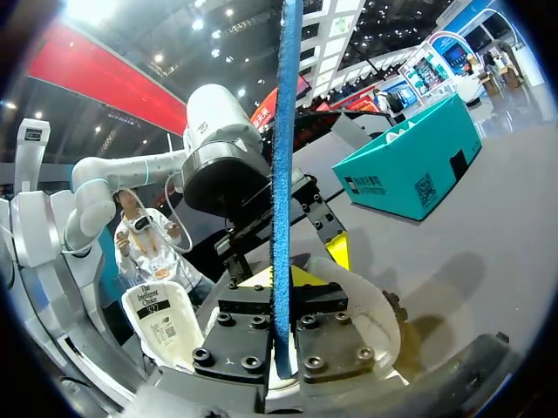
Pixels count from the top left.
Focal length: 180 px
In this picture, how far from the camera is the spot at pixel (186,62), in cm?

369.6 cm, roughly.

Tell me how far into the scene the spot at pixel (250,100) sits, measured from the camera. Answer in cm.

The camera is 614.0 cm from the spot at pixel (250,100).

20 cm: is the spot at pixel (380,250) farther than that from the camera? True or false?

true

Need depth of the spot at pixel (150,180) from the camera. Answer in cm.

51.1 cm or so.

